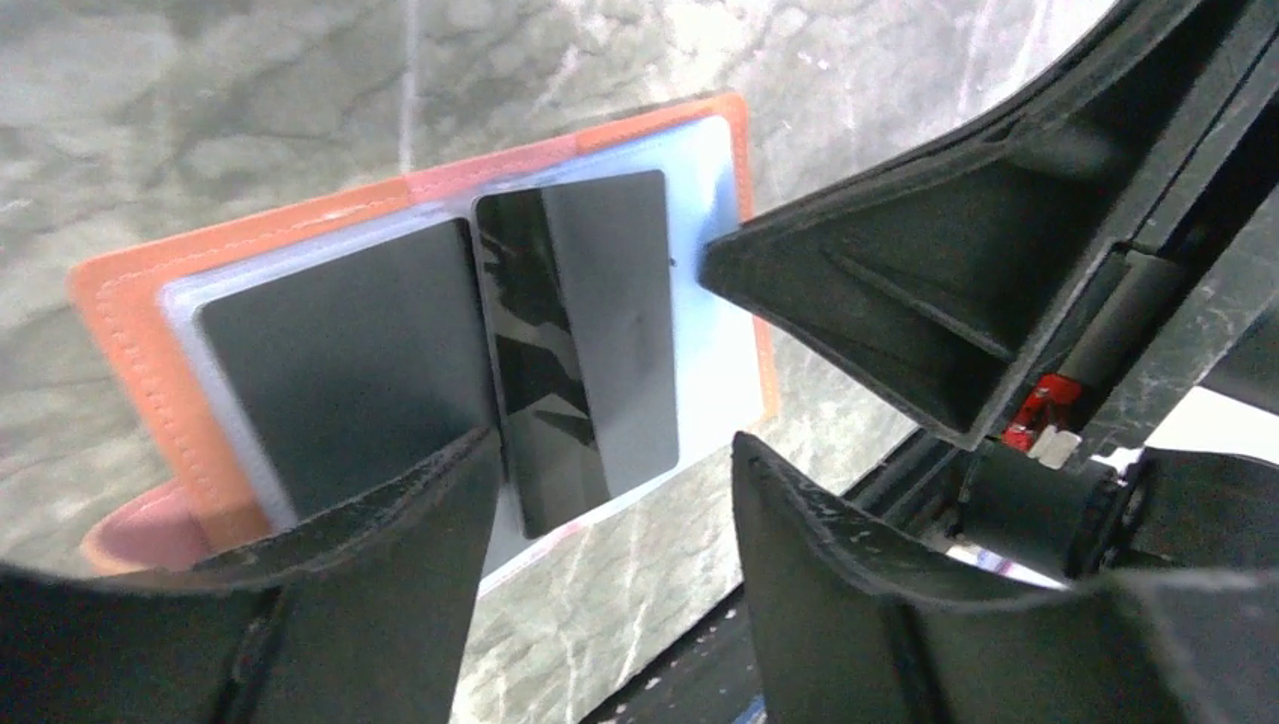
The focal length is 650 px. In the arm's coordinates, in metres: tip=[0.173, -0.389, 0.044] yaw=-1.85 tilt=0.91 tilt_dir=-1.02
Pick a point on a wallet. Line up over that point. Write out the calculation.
Wallet: pixel (632, 165)
Where the gripper would land: (548, 413)
Offset right in the picture ≈ 0.027 m
Offset up in the picture ≈ 0.062 m
Picture right, in the arm's axes = (cos(yaw), sin(yaw)) = (cos(-1.85), sin(-1.85)) = (-0.276, -0.961)
Picture up, in the arm's axes = (-sin(yaw), cos(yaw)) = (0.961, -0.276)
Move = offset right × picture right + offset up × picture up = 0.027 × (-0.276, -0.961) + 0.062 × (0.961, -0.276) = (0.052, -0.043) m
New position = tip + move = (0.173, -0.389) + (0.052, -0.043) = (0.225, -0.432) m
Length of the move = √(0.052² + (-0.043)²) = 0.067 m
Lined up before moving (within 0.02 m)? 0.067 ≥ 0.02, so no
